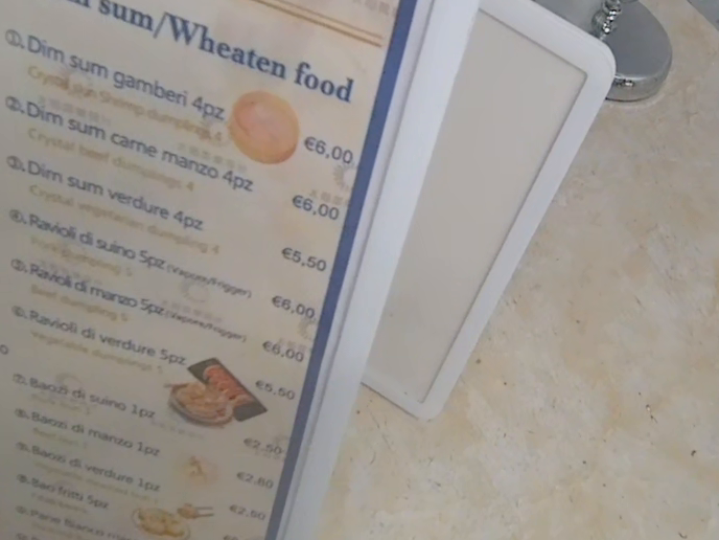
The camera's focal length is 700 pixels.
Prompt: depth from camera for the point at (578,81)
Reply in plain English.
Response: Depth: 275 millimeters.

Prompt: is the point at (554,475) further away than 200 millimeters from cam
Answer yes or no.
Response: yes

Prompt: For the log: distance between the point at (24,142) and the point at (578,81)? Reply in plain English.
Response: Roughly 197 millimeters in a straight line.

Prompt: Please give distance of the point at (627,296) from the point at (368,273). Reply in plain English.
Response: Somewhere around 323 millimeters.

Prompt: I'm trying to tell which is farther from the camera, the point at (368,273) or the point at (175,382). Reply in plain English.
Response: My answer is the point at (175,382).

